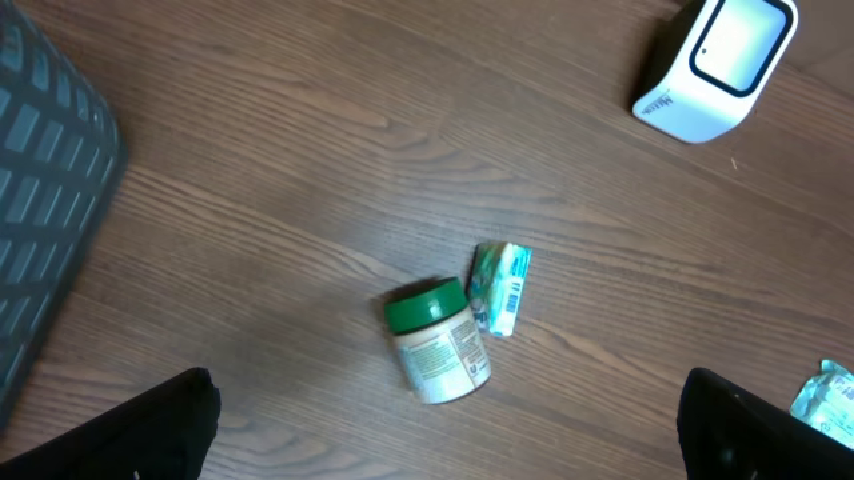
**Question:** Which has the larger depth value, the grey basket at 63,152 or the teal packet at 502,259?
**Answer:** teal packet

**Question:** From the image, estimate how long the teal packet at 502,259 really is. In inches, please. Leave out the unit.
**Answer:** 2.9

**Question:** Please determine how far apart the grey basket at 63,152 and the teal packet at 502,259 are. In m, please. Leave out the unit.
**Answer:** 0.305

